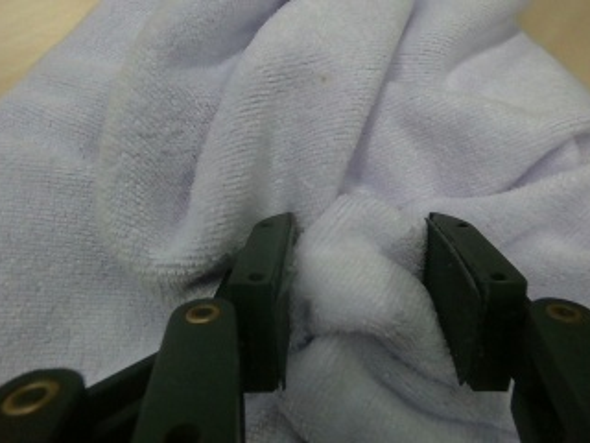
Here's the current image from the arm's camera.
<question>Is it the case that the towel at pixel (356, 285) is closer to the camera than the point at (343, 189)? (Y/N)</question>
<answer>Y</answer>
